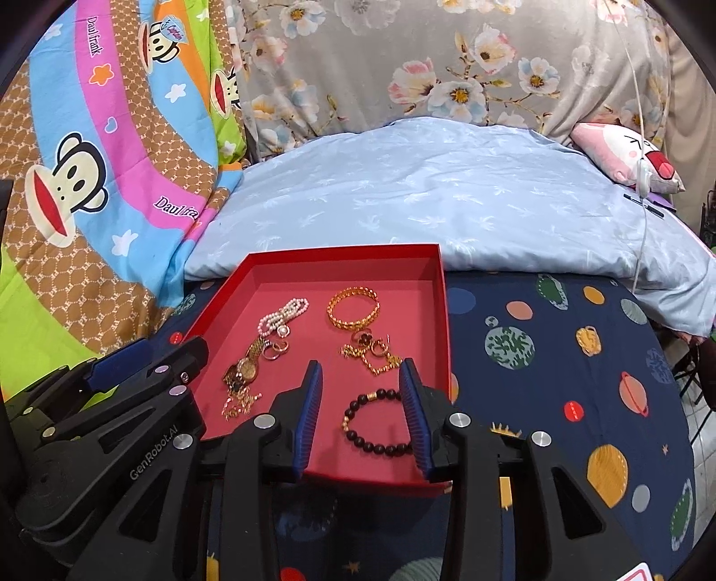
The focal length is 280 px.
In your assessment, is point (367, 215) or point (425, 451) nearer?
point (425, 451)

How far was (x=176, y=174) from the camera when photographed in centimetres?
47.7

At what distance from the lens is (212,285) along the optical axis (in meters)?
0.395

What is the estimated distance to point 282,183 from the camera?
59.9 centimetres

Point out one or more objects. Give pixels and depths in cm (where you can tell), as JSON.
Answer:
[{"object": "white cable", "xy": [642, 188]}, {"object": "red tray", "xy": [345, 260], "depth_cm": 31.9}, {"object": "pink plush", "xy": [627, 157]}, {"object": "gold bangle", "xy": [354, 307]}, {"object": "pearl bracelet", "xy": [282, 315]}, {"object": "black bead bracelet", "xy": [376, 423]}]

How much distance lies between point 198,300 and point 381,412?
1.058 ft

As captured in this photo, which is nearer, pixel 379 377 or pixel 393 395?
pixel 393 395

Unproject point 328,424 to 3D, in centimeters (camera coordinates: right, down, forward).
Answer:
(-2.5, 9.7, 20.2)

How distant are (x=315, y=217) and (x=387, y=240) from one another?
5.67 inches

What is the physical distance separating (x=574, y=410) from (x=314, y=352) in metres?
0.246

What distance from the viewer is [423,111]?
0.820m

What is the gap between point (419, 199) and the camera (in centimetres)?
42.0

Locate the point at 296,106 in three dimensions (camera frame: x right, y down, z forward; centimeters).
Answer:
(-24.0, -74.0, 84.6)

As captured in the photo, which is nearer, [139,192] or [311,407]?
[311,407]

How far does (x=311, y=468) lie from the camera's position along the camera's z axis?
174 millimetres

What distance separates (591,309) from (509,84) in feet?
2.938

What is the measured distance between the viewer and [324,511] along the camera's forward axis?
0.479 ft

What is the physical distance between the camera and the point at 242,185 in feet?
2.191
